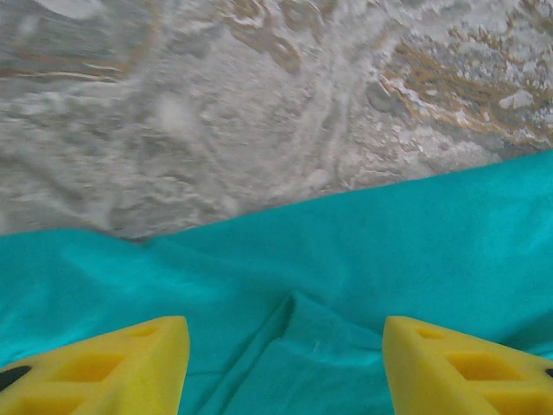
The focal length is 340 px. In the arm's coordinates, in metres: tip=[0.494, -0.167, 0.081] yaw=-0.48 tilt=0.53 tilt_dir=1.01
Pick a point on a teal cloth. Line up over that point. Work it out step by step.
Teal cloth: pixel (287, 291)
Spot straight below the gripper: (281, 308)
Offset right in the picture: about 0.003 m
Offset up in the picture: about 0.005 m
Picture right, in the arm's axes = (cos(yaw), sin(yaw)) = (cos(-0.48), sin(-0.48)) = (0.887, -0.462)
Picture up, in the arm's axes = (-sin(yaw), cos(yaw)) = (0.462, 0.887)
Move = offset right * picture right + offset up * picture up = 0.003 * (0.887, -0.462) + 0.005 * (0.462, 0.887) = (0.005, 0.003) m
New position = tip + move = (0.494, -0.167) + (0.005, 0.003) = (0.499, -0.164) m
Distance to move = sqrt(0.005^2 + 0.003^2) = 0.006 m
Lined up already (within 0.02 m)? 0.006 < 0.02, so yes
